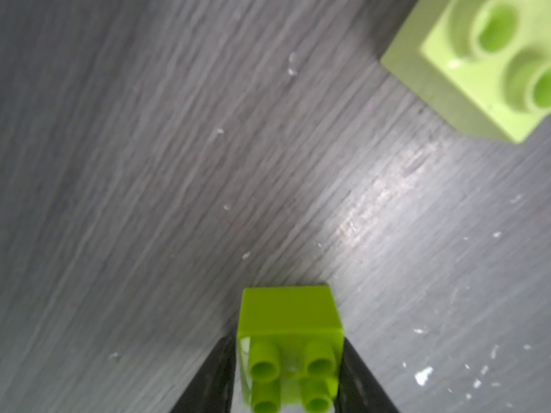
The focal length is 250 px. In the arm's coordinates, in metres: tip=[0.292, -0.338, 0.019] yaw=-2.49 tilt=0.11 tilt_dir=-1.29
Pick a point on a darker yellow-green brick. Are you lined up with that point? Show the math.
Darker yellow-green brick: pixel (289, 317)
Where the gripper would land: (278, 352)
Error right in the image ≈ 0.003 m
Error up in the image ≈ 0.027 m
Image right, in the arm's axes = (cos(yaw), sin(yaw)) = (cos(-2.49), sin(-2.49)) = (-0.795, -0.606)
Image up, in the arm's axes = (-sin(yaw), cos(yaw)) = (0.606, -0.795)
Move = error right × image right + error up × image up = 0.003 × (-0.795, -0.606) + 0.027 × (0.606, -0.795) = (0.014, -0.023) m
Goal = tip + move = (0.292, -0.338) + (0.014, -0.023) = (0.306, -0.361) m
Distance to move = √(0.014² + (-0.023)²) = 0.027 m
Lined up (within 0.02 m)? 0.027 ≥ 0.02, so no
